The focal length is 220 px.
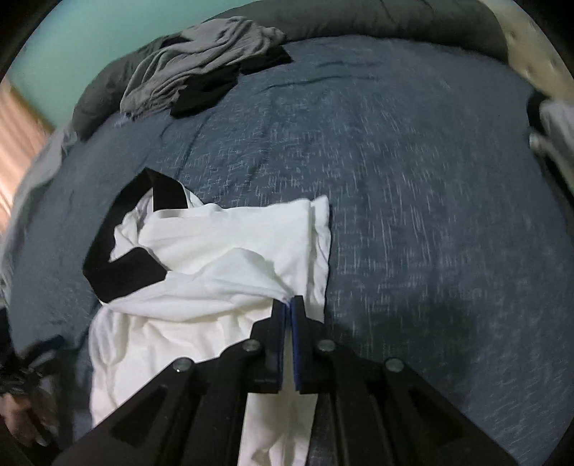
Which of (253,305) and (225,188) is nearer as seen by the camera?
(253,305)

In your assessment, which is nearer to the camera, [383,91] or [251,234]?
[251,234]

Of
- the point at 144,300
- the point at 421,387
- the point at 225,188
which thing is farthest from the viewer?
the point at 225,188

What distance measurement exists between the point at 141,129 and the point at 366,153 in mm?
449

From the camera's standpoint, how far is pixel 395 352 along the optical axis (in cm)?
10.4

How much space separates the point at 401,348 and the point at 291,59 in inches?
19.47

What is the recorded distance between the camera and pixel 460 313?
0.100 m

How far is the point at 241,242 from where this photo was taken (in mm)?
157

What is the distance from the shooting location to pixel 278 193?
17.5cm

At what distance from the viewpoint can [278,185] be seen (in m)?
0.179

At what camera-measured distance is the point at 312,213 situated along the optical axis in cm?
15.5

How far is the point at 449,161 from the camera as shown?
5.70 inches

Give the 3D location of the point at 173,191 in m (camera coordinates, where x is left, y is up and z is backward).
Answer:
(0.107, 0.054, -0.191)

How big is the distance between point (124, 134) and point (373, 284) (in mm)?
584

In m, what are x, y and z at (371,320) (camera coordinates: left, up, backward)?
(-0.050, -0.042, -0.117)

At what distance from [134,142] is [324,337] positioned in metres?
0.463

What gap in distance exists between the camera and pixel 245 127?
0.235 metres

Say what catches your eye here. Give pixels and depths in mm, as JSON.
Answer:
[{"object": "white shirt", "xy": [222, 258], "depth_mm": 145}, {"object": "grey garment", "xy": [201, 68], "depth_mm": 364}, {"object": "black collar", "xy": [122, 262], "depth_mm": 149}]
